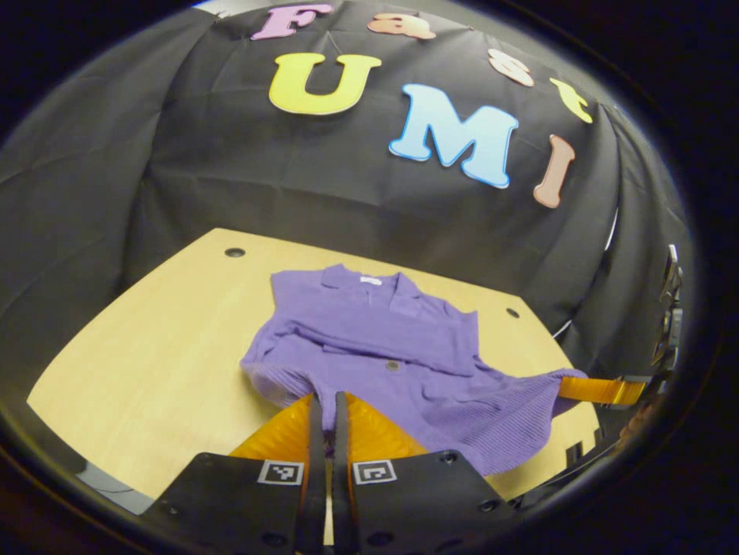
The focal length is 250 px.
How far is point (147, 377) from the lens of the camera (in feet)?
0.719

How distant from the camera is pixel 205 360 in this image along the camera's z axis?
29.6 centimetres

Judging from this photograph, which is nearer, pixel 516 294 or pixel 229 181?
pixel 229 181

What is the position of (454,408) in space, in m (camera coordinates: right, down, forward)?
(0.134, 0.214, 0.300)

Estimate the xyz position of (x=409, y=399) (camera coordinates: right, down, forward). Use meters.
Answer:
(0.070, 0.215, 0.341)

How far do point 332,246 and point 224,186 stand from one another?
1.488ft

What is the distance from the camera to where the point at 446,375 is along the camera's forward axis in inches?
15.90

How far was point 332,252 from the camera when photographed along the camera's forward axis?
2.569 ft

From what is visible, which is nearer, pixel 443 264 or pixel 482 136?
pixel 482 136

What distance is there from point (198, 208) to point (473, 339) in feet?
3.260

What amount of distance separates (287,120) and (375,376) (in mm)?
805

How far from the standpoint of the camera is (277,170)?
671 mm

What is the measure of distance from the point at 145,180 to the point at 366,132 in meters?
0.917

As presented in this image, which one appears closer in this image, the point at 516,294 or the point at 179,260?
the point at 179,260

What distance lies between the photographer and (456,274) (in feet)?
2.759

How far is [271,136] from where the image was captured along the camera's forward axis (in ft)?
2.003

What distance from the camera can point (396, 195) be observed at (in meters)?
0.704

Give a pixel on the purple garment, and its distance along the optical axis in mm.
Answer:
(389, 362), 402 mm

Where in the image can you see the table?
[158, 362]
